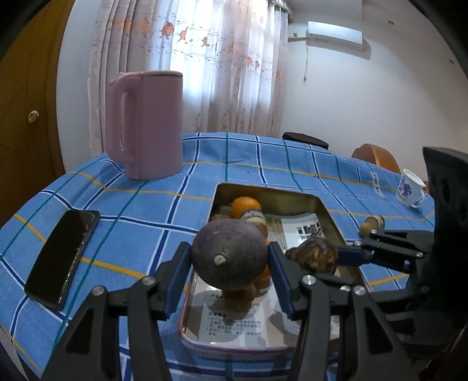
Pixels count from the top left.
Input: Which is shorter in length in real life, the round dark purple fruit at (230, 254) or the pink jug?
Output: the round dark purple fruit
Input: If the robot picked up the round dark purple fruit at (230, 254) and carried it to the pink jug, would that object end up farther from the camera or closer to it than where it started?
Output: farther
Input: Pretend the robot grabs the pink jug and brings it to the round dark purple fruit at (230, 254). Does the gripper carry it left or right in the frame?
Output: right
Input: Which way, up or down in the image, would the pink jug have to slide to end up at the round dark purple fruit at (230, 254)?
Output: down
